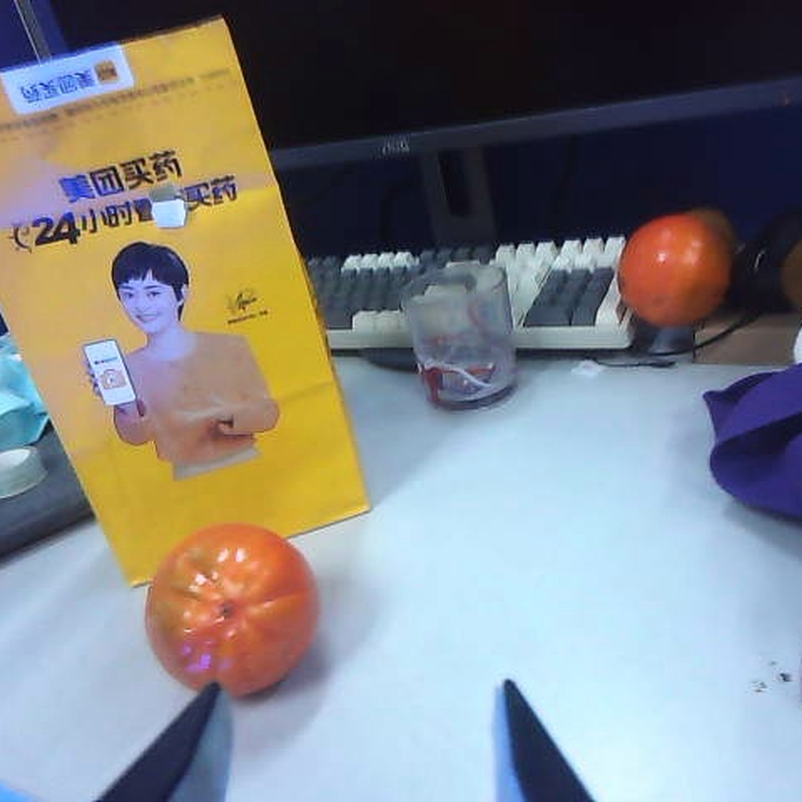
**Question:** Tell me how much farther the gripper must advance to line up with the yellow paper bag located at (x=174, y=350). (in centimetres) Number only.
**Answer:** 29.2

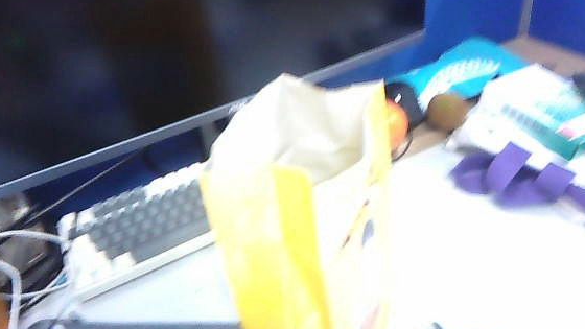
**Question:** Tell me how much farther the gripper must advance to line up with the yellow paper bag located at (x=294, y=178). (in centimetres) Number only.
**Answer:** 18.3

